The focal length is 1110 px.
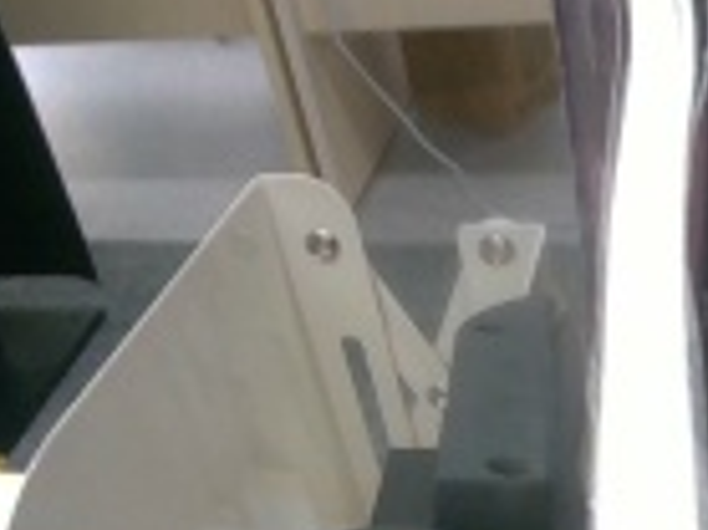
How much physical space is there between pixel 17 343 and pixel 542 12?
87.9cm

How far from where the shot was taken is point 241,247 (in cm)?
28.6

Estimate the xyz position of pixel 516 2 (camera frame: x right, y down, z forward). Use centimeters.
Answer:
(22.5, -35.5, 150.1)

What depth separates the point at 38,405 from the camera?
155.5 cm

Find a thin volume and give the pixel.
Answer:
(644, 333)

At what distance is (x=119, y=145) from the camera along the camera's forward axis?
7.162 feet

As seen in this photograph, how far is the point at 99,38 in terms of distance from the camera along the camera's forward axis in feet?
5.679

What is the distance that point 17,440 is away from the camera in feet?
4.946

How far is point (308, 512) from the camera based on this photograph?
1.075ft

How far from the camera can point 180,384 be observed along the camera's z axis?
263 millimetres

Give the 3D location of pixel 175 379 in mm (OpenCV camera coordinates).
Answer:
(-39, 27, 262)

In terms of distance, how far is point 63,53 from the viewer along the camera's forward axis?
257.9 centimetres

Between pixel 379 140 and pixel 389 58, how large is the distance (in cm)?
13.6

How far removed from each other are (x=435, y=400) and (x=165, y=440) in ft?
0.313
